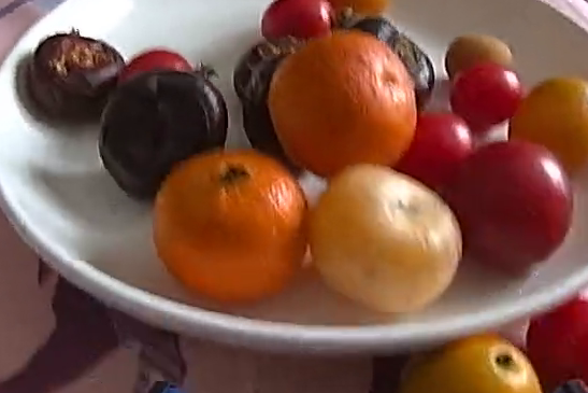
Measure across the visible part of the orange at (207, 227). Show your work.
Physical size: about 4.2 cm
Edge pixels: (153, 227), (305, 227)
Apparent size = 305 - 153 = 152 px
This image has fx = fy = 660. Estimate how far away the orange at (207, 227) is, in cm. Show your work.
Distance = focal length * physical size / apparent size = 660 * 4.2 / 152 = 18.2 cm
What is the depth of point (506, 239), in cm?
19.3
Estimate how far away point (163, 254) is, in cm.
17.6
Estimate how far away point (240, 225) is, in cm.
16.9
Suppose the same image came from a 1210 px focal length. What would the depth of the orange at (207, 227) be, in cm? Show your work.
Distance = focal length * physical size / apparent size = 1210 * 4.2 / 152 = 33.4 cm
